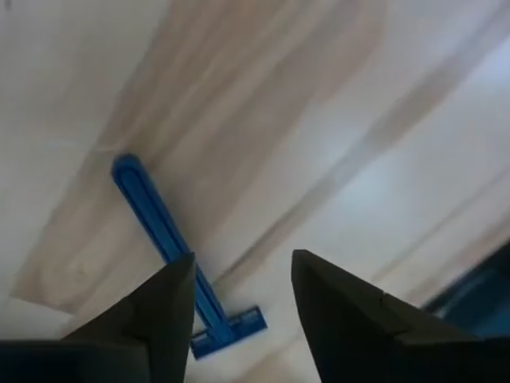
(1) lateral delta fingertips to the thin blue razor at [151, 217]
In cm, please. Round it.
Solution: left by 3
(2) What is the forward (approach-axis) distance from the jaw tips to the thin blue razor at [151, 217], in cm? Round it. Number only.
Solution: 2
